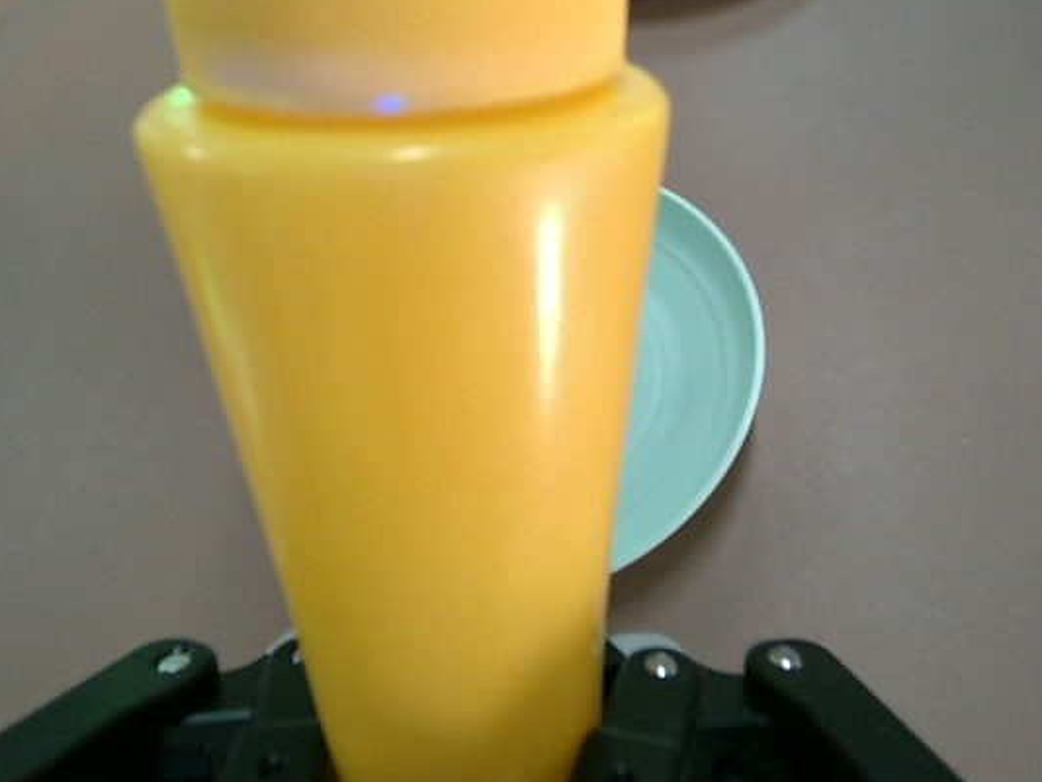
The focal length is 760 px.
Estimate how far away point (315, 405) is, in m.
0.065
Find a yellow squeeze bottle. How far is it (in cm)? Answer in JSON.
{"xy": [403, 145], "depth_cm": 5.8}
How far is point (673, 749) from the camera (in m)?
0.095
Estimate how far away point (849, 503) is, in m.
0.259
